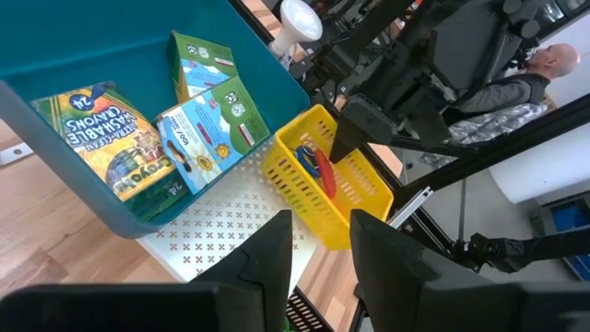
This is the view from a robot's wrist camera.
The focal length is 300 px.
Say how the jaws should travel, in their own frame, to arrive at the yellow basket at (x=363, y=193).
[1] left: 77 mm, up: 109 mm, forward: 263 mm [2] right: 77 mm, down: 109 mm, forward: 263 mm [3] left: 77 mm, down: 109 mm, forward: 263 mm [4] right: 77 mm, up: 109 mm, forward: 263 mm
[2]
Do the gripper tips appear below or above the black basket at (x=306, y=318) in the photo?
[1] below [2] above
[2]
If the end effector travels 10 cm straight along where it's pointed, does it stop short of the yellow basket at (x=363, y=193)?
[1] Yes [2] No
[1]
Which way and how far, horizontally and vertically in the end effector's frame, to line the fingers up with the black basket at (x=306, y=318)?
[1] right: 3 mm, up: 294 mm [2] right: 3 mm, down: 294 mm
[2]
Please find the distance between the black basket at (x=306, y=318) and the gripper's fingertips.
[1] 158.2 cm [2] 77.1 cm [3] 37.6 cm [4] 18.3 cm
[3]
